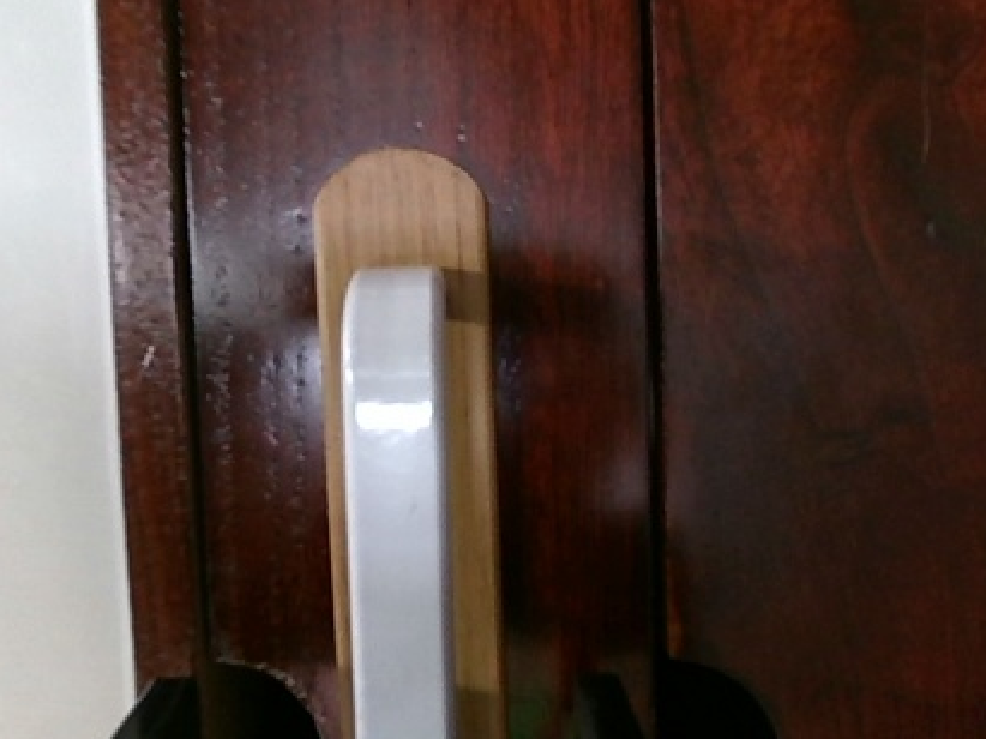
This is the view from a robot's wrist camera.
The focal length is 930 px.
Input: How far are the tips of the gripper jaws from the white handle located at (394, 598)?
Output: roughly 3.9 cm
